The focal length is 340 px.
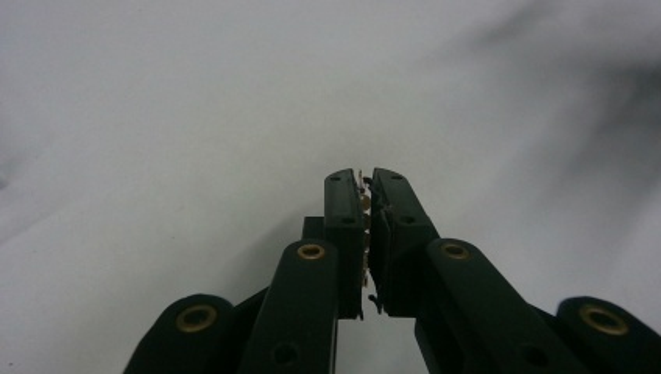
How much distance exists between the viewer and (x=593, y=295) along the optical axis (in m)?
0.143

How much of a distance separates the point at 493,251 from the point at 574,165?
2.82 inches

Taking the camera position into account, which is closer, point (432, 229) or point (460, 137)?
point (432, 229)

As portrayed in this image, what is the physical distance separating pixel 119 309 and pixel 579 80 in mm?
267

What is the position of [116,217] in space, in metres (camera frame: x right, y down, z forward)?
(-0.091, 0.013, 0.143)

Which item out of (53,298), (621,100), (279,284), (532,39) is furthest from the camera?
(532,39)

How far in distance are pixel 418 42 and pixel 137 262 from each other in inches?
7.59

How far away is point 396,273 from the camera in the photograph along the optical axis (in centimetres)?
7.7

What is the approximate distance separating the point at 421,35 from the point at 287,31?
8.4cm

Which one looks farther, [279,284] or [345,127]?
[345,127]

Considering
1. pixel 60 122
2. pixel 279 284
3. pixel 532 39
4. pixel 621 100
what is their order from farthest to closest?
pixel 532 39 > pixel 621 100 > pixel 60 122 > pixel 279 284

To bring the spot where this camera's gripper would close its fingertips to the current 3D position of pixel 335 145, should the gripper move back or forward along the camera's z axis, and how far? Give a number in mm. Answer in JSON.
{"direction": "forward", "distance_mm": 55}

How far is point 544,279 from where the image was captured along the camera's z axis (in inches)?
5.68

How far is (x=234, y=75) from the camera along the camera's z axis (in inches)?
7.31

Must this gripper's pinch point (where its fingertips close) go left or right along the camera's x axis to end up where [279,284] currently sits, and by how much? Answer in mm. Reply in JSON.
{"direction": "left", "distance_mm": 19}

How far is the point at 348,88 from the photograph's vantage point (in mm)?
187

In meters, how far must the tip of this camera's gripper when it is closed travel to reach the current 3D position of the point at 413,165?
0.064

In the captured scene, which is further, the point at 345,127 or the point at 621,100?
the point at 621,100

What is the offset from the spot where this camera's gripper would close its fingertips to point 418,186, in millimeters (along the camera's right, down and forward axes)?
(32, -8, 48)

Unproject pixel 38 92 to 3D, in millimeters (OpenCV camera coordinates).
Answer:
(-149, -48, 170)

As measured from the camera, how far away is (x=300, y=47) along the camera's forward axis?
200 mm

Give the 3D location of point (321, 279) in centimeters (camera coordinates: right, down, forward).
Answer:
(-0.2, 1.8, 6.5)

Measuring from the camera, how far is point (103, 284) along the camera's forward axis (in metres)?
0.130

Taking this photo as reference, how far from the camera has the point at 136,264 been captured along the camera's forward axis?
0.135 m

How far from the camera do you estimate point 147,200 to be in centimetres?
14.8

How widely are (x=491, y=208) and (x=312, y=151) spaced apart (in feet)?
0.292
